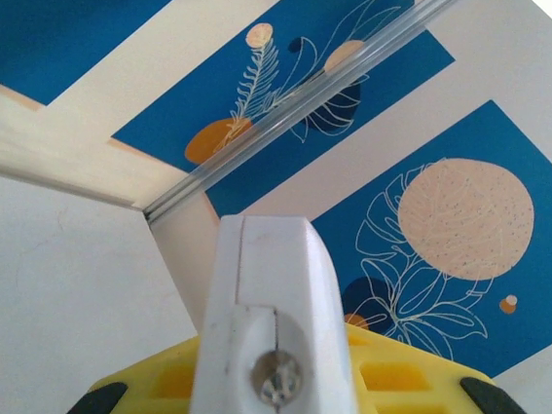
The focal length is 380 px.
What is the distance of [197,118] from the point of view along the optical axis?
2.465ft

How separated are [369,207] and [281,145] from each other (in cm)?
24.8

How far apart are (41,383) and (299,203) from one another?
21.71 inches

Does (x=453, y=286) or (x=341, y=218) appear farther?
(x=341, y=218)

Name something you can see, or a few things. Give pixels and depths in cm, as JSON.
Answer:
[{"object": "remote control", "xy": [267, 295], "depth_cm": 5.8}]

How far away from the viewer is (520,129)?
2.342 feet

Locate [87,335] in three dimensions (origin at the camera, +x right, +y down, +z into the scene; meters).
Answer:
(-0.262, 0.178, 0.540)

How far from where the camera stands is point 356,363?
69mm

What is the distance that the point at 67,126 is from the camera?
603 mm

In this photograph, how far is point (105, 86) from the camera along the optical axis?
0.578m

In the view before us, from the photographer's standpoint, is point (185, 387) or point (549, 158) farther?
point (549, 158)

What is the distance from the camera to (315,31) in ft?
2.352

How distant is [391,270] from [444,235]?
0.121m

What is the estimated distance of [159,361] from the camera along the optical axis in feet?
0.235

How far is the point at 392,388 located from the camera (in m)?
0.072

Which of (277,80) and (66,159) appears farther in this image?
(277,80)

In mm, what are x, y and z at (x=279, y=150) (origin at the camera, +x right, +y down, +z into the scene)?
(10, -131, 883)

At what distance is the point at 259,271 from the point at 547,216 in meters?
0.784
